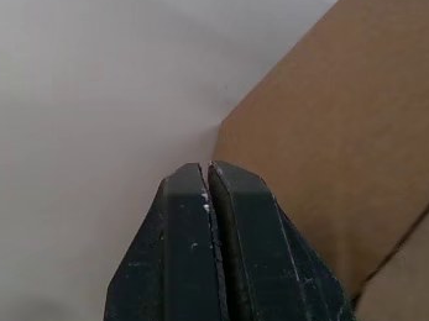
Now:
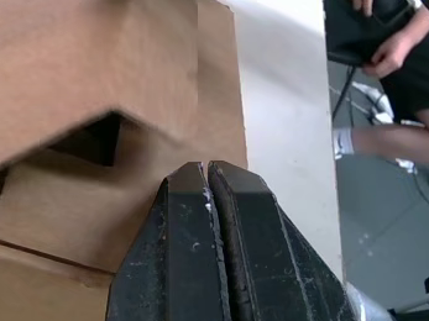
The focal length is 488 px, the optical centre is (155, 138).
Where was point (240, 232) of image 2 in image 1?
on the gripper
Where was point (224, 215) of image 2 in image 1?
on the gripper
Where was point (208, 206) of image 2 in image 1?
on the gripper
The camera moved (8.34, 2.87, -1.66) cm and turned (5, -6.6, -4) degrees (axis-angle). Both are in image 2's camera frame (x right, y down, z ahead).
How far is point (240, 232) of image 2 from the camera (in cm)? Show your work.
Match in image 1: it moves with the camera, so can't triangulate
Estimated depth ≈ 6.7 cm
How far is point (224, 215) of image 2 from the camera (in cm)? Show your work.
Match in image 1: it moves with the camera, so can't triangulate
Estimated depth ≈ 7.3 cm
